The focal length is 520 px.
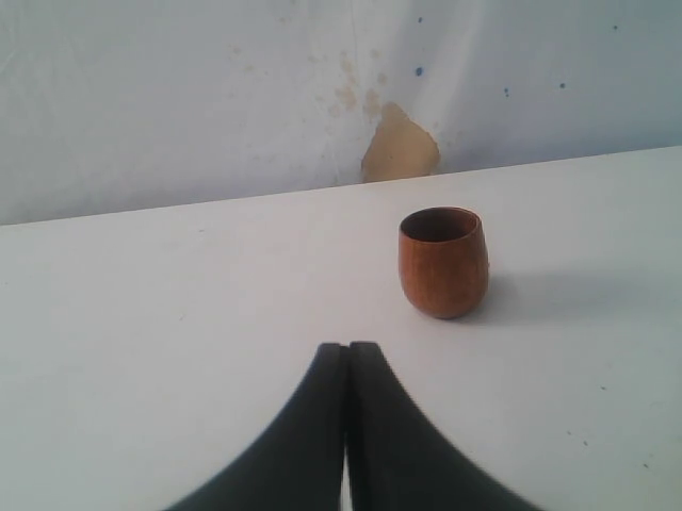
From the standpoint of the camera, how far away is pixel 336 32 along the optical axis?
688 mm

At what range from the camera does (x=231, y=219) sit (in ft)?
2.339

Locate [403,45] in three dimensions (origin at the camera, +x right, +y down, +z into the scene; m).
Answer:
(0.084, -0.246, 0.693)

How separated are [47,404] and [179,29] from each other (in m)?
0.487

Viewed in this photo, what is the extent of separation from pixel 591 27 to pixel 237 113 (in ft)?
1.576

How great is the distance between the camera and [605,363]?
1.203 ft

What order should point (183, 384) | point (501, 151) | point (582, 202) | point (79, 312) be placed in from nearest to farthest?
point (183, 384), point (79, 312), point (582, 202), point (501, 151)

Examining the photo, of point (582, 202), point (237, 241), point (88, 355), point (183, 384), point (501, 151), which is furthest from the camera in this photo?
point (501, 151)

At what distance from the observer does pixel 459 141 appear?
0.752 meters

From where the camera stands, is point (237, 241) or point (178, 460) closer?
point (178, 460)

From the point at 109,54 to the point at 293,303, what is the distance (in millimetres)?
461

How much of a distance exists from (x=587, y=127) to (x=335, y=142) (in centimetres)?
35.2

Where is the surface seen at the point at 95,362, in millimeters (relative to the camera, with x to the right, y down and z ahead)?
(-212, 114, 460)

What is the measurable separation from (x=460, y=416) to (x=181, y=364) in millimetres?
231

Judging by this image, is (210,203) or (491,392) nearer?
(491,392)

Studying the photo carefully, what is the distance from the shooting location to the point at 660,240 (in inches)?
19.59

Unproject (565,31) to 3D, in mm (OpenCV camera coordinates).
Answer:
(288, -256, 677)

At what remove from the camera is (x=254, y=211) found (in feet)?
2.404

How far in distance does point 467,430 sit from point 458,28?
527 millimetres

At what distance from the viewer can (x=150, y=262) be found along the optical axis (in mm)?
629

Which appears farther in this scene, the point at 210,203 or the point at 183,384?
the point at 210,203

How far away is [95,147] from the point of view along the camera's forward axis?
2.559 feet

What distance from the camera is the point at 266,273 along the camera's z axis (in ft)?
1.835
